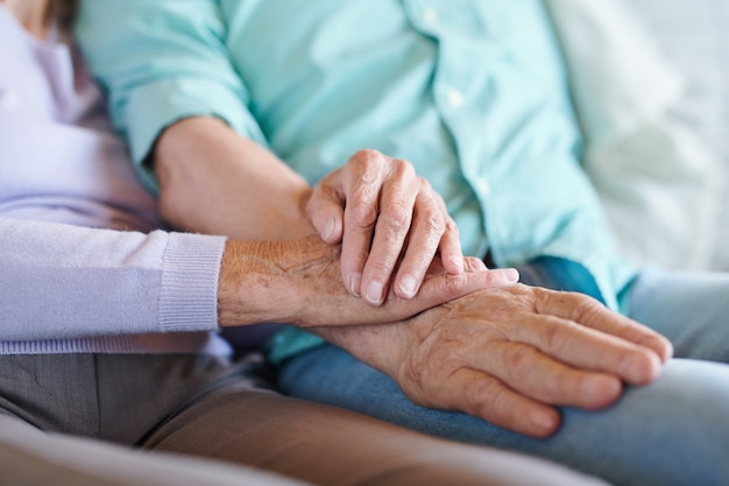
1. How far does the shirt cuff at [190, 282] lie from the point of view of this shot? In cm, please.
80.3
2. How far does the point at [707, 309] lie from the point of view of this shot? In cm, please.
87.7
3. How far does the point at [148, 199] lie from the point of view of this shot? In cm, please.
97.4
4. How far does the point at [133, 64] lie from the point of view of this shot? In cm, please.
98.3
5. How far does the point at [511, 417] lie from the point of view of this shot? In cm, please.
71.5
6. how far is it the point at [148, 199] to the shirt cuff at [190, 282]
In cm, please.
19.3
